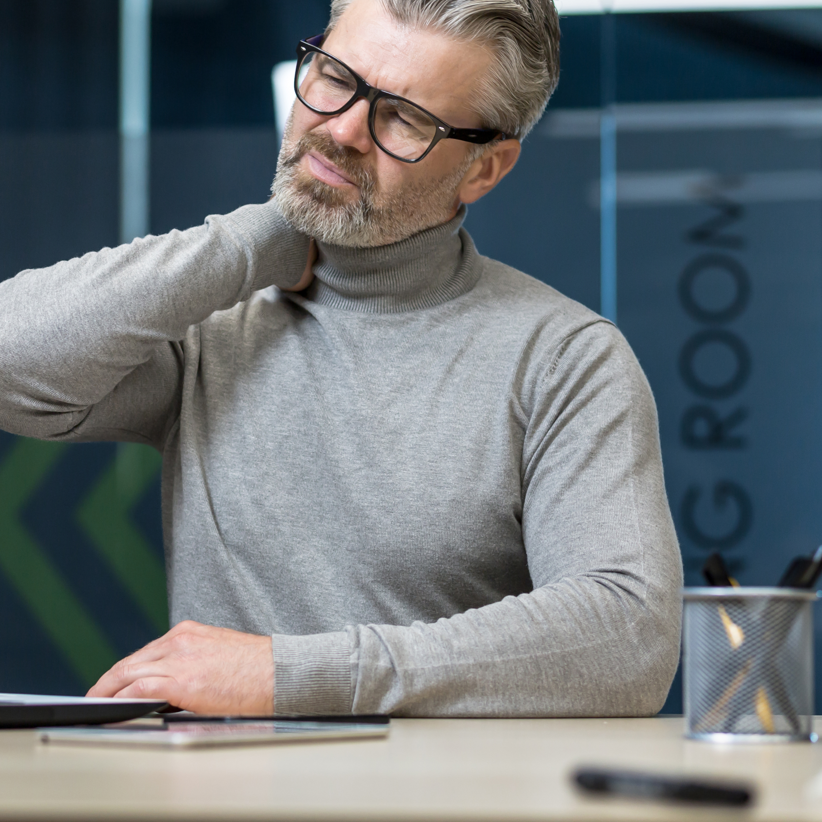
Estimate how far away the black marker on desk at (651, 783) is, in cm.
181.0
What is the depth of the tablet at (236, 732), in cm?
205.4
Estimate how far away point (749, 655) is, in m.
2.097
